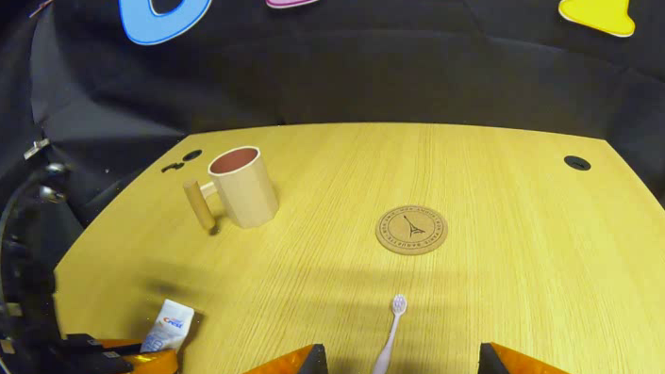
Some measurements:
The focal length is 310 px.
the point at (x=251, y=362) depth value (centimetres): 24.4
distance the point at (x=251, y=362) to the point at (x=602, y=111) (centimetres): 76.0
camera depth of the point at (x=138, y=266) (centimetres): 39.4
the point at (x=228, y=40) distance to camera (centimetres): 52.8
the point at (x=451, y=143) camera range (centimetres): 54.0
closer to viewer the point at (x=602, y=111) vs the point at (x=281, y=274): point at (x=281, y=274)
the point at (x=505, y=21) distance from viewpoint (centimetres): 38.2
